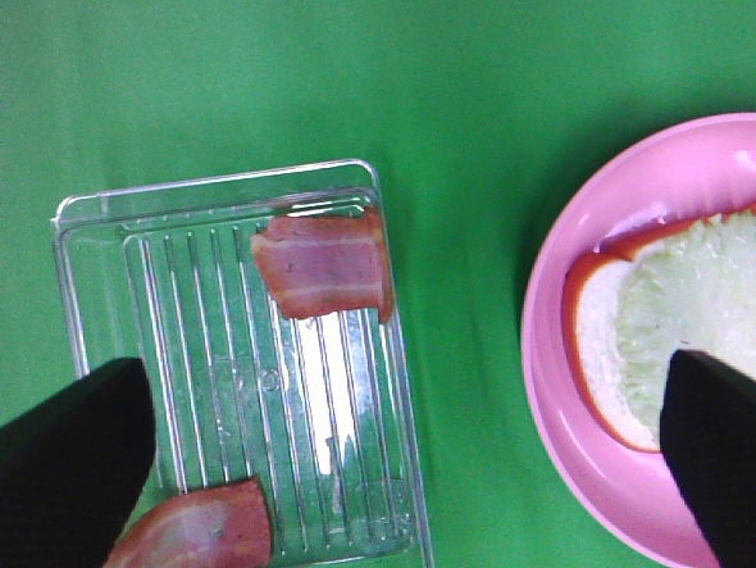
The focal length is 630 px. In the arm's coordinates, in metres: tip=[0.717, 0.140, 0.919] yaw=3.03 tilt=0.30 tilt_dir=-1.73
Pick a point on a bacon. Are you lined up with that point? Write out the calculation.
Bacon: at (323, 264)
Going straight down, the gripper lands at: (394, 274)
Offset right in the image ≈ -0.034 m
Offset up in the image ≈ 0.003 m
Image right, in the arm's axes = (cos(yaw), sin(yaw)) = (cos(3.03), sin(3.03)) = (-0.994, 0.111)
Image up, in the arm's axes = (-sin(yaw), cos(yaw)) = (-0.111, -0.994)
Move = offset right · image right + offset up · image up = -0.034 · (-0.994, 0.111) + 0.003 · (-0.111, -0.994) = (0.033, -0.007) m
Goal = tip + move = (0.717, 0.140) + (0.033, -0.007) = (0.750, 0.133) m
Distance to move = √(0.033² + (-0.007)²) = 0.034 m
Lined up (within 0.02 m)? 0.034 ≥ 0.02, so no
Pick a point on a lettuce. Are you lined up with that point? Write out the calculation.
Lettuce: at (718, 300)
Going straight down, the gripper lands at: (394, 274)
Offset right in the image ≈ 0.146 m
Offset up in the image ≈ -0.008 m
Image right, in the arm's axes = (cos(yaw), sin(yaw)) = (cos(3.03), sin(3.03)) = (-0.994, 0.111)
Image up, in the arm's axes = (-sin(yaw), cos(yaw)) = (-0.111, -0.994)
Move = offset right · image right + offset up · image up = 0.146 · (-0.994, 0.111) + (-0.008) · (-0.111, -0.994) = (-0.144, 0.024) m
Goal = tip + move = (0.717, 0.140) + (-0.144, 0.024) = (0.573, 0.164) m
Distance to move = √((-0.144)² + 0.024²) = 0.146 m
Lined up (within 0.02 m)? 0.146 ≥ 0.02, so no
